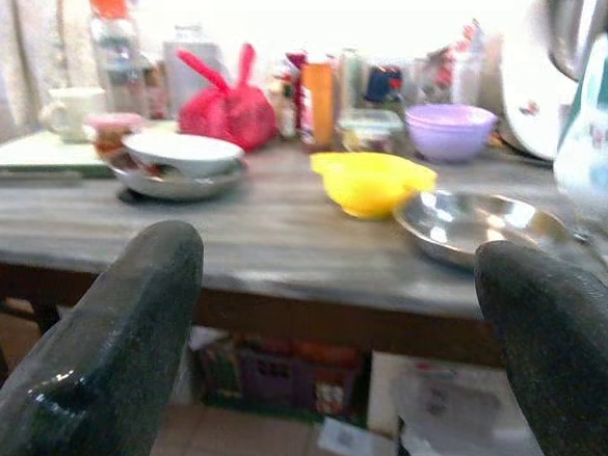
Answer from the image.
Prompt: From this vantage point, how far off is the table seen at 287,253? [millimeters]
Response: 404

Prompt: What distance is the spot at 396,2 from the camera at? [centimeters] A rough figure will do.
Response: 86

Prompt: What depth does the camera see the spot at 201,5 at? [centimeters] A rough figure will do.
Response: 93

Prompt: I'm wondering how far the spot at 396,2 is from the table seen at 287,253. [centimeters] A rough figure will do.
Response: 71

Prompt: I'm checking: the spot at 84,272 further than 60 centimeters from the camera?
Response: No.

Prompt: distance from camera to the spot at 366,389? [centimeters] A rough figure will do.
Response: 104

